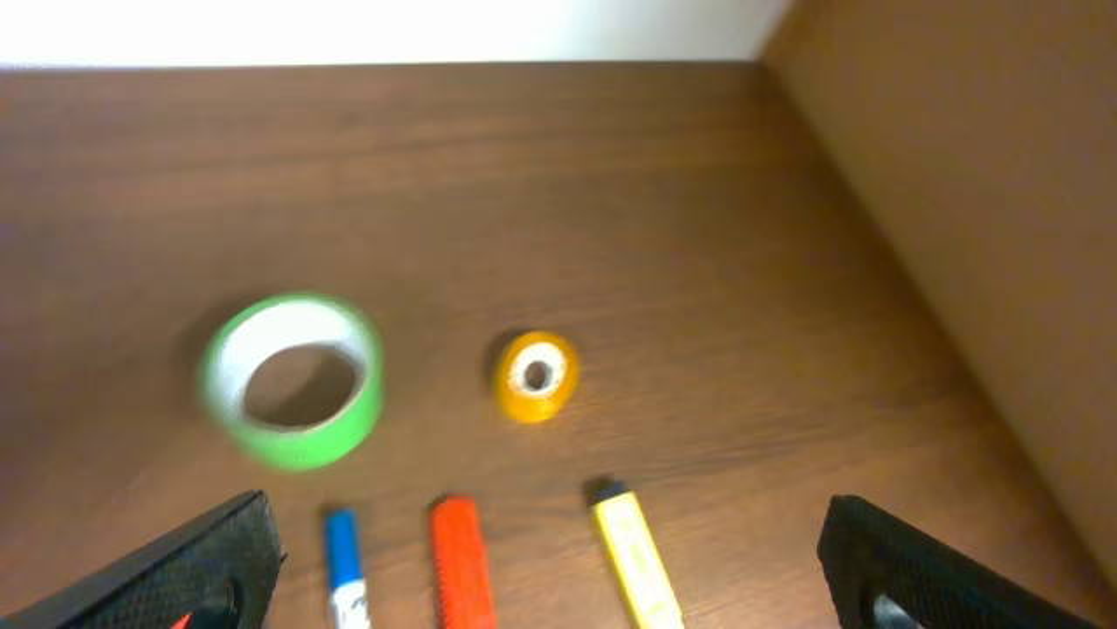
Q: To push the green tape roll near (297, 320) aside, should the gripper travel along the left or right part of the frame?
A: left
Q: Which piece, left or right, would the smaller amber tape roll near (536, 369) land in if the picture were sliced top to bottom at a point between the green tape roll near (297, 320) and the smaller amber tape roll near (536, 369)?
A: right
